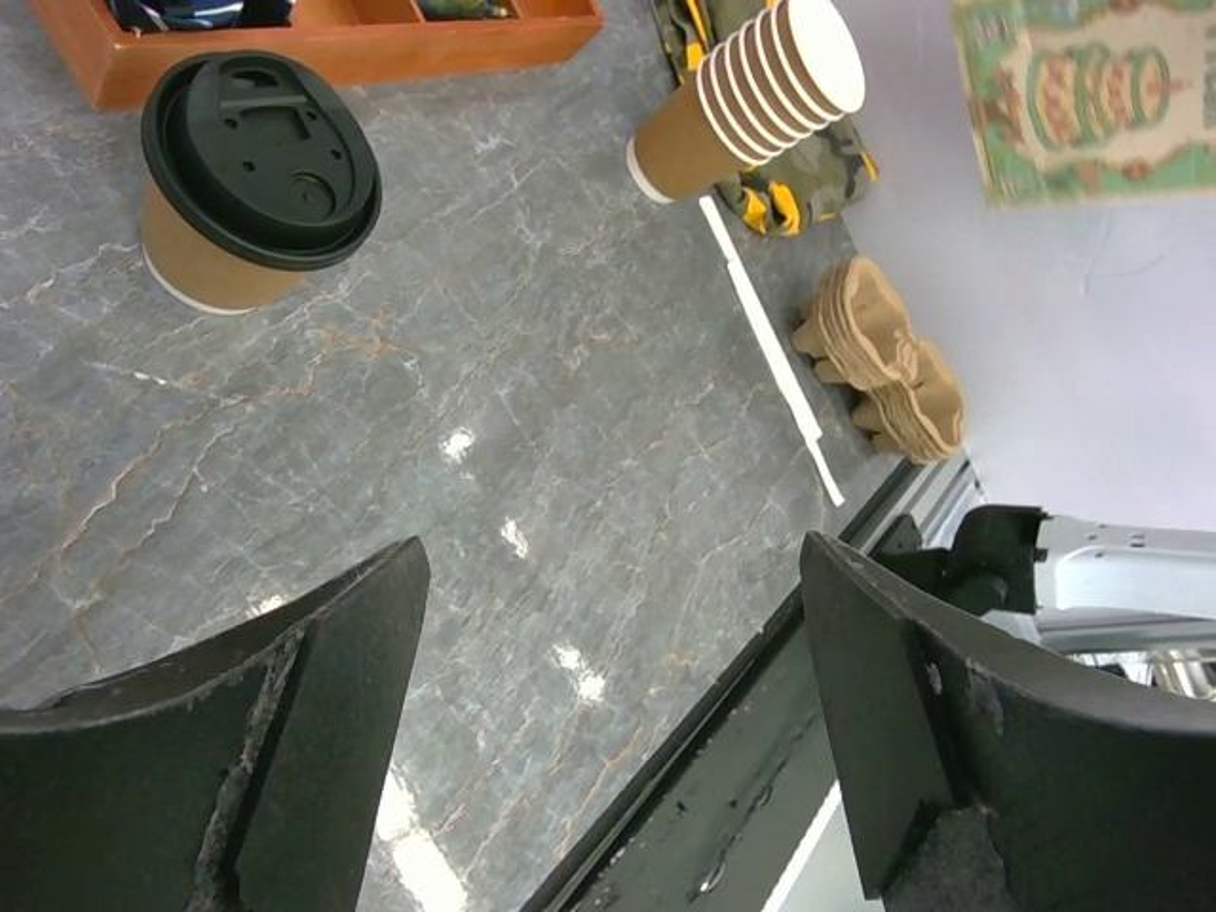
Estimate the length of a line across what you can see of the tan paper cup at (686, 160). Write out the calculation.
Real span ≈ 6.8 cm
Edge pixels: (656, 113), (706, 189)
Span in pixels = √((706 − 656)² + (189 − 113)²) = 91 px
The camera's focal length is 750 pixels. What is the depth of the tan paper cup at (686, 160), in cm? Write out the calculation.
Distance from the camera = focal length × real span / span in pixels = 750 × 6.8 / 91 = 56.0 cm
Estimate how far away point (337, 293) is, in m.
0.400
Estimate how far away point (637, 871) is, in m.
0.440
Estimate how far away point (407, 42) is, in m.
0.424
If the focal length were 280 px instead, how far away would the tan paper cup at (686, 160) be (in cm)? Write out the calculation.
Distance from the camera = focal length × real span / span in pixels = 280 × 6.8 / 91 = 20.9 cm
